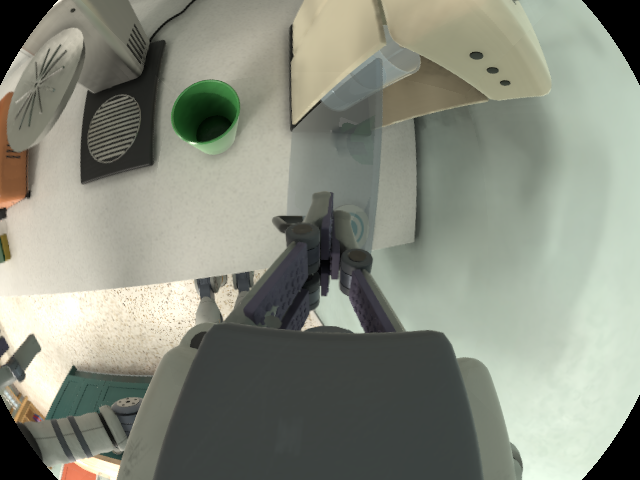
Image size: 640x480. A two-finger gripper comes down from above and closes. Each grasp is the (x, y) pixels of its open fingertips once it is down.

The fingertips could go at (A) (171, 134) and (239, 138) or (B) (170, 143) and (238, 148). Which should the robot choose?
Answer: A

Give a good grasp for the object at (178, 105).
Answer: [[190, 148], [241, 122]]

